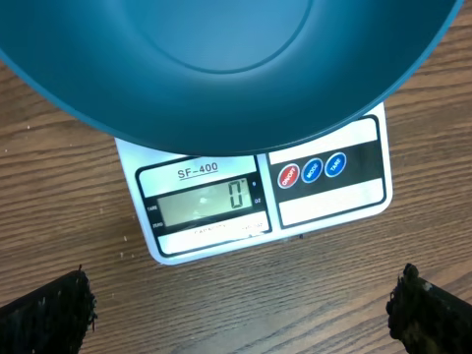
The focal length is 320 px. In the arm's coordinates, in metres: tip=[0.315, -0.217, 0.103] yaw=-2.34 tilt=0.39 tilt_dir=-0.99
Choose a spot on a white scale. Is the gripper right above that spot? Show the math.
White scale: pixel (220, 205)
Where the gripper would land: (232, 222)
Error right in the picture ≈ -0.007 m
Error up in the picture ≈ 0.010 m
Picture right, in the arm's axes = (cos(yaw), sin(yaw)) = (cos(-2.34), sin(-2.34)) = (-0.696, -0.718)
Picture up, in the arm's axes = (-sin(yaw), cos(yaw)) = (0.718, -0.696)
Move = error right × picture right + error up × picture up = -0.007 × (-0.696, -0.718) + 0.010 × (0.718, -0.696) = (0.012, -0.002) m
Goal = tip + move = (0.315, -0.217) + (0.012, -0.002) = (0.327, -0.219) m
Distance to move = √(0.012² + (-0.002)²) = 0.012 m
Lined up (within 0.02 m)? 0.012 < 0.02, so yes
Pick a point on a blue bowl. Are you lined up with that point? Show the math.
Blue bowl: pixel (211, 78)
Where the gripper would land: (232, 222)
Error right in the picture ≈ -0.013 m
Error up in the picture ≈ 0.081 m
Picture right, in the arm's axes = (cos(yaw), sin(yaw)) = (cos(-2.34), sin(-2.34)) = (-0.696, -0.718)
Picture up, in the arm's axes = (-sin(yaw), cos(yaw)) = (0.718, -0.696)
Move = error right × picture right + error up × picture up = -0.013 × (-0.696, -0.718) + 0.081 × (0.718, -0.696) = (0.067, -0.047) m
Goal = tip + move = (0.315, -0.217) + (0.067, -0.047) = (0.382, -0.264) m
Distance to move = √(0.067² + (-0.047)²) = 0.082 m
Lined up (within 0.02 m)? 0.082 ≥ 0.02, so no
